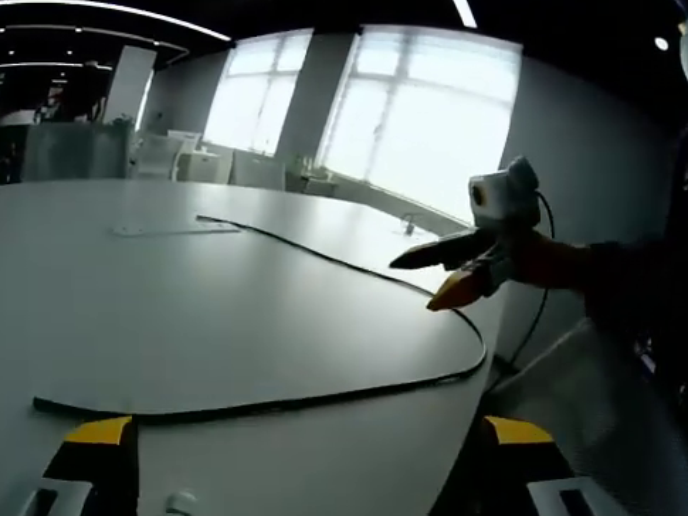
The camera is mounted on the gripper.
Question: The spot at (447, 209) vs the spot at (263, 331): how much deeper into the scene is the first?
Answer: Approx. 2.15 metres

Question: Am I right that the spot at (511, 200) is closer to the camera than the spot at (129, 95), or not? Write 1 for yes and 0 for no.
Answer: 1

Question: Guess how far the spot at (509, 338) is from the lens.
Answer: Approx. 2.11 metres

Question: how far is the spot at (129, 95) from the spot at (121, 216) in real life
Answer: Approx. 6.37 metres

